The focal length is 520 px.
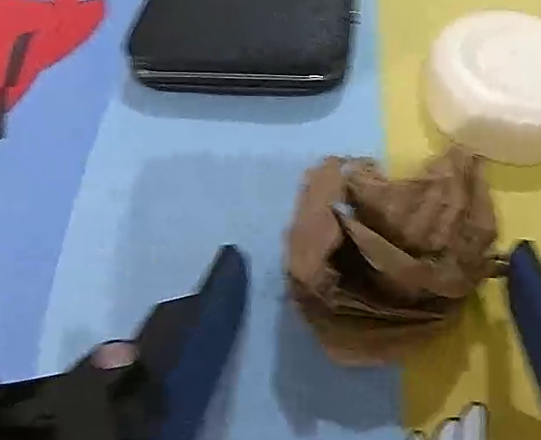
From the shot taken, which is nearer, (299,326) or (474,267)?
(474,267)

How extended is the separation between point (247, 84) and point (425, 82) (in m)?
0.058

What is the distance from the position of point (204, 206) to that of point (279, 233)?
0.076 ft

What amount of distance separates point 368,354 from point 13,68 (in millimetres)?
175

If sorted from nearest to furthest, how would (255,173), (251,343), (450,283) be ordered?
(450,283), (251,343), (255,173)

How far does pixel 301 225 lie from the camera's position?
10.5 centimetres

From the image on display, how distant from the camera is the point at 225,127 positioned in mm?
164

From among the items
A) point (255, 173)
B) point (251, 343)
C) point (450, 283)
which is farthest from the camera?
point (255, 173)

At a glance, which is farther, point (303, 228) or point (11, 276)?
point (11, 276)

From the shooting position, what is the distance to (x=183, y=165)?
0.519ft

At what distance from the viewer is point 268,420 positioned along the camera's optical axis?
0.386ft

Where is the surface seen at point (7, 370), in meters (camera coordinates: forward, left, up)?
(0.128, 0.074, -0.044)

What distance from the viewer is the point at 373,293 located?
10.4 centimetres

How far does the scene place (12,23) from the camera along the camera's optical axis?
0.211m

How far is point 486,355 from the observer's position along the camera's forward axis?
0.387 feet

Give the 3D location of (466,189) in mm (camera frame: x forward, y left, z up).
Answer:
(104, -41, 6)

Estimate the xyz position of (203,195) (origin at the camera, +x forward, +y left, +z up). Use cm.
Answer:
(15.2, 2.0, 0.7)

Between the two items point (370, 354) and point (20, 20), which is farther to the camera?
point (20, 20)

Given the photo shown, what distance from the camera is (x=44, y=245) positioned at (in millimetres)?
148

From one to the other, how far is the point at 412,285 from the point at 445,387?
3.6 centimetres

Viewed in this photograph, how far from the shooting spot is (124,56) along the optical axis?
7.41 inches

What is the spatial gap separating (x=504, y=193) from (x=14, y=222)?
0.492 feet

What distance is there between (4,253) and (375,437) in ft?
0.383
